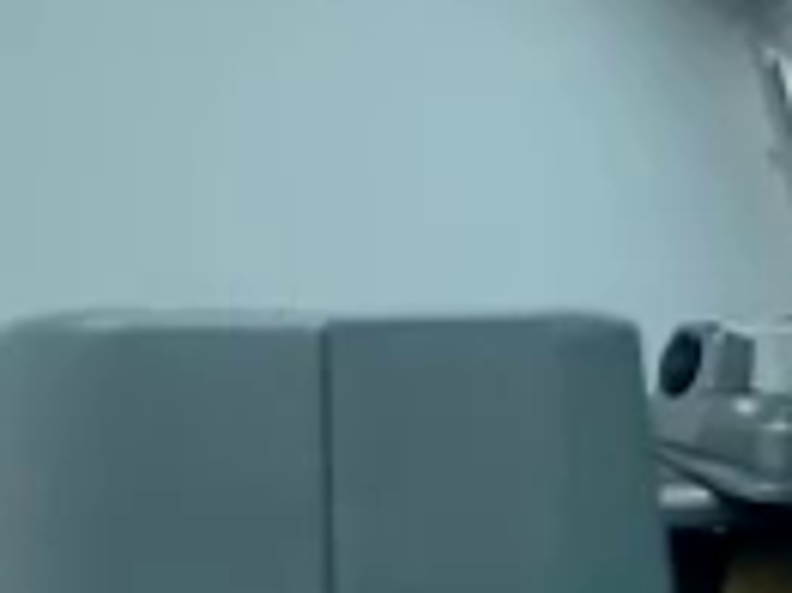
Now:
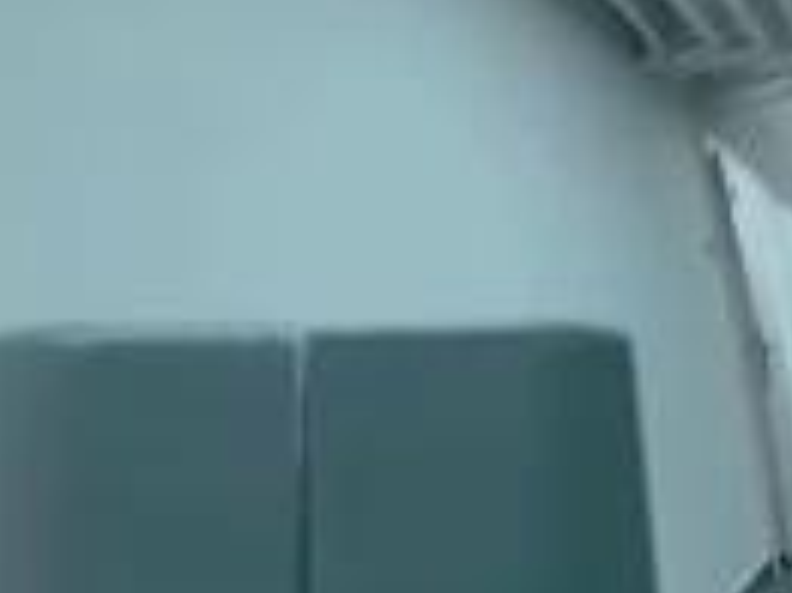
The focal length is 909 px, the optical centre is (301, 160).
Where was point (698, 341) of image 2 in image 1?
[762, 253]
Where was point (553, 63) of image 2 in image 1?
out of view
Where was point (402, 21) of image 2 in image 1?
out of view
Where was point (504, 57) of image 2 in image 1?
out of view
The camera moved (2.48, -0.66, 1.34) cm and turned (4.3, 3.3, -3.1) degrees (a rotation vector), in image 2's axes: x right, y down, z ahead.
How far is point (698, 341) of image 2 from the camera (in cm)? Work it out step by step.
Same point in image 1: (762, 253)
Lens distortion: too large to triangulate
Depth ≈ 327.4 cm
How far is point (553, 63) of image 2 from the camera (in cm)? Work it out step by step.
Same point in image 1: out of view, so can't triangulate
Depth ≈ 271.4 cm
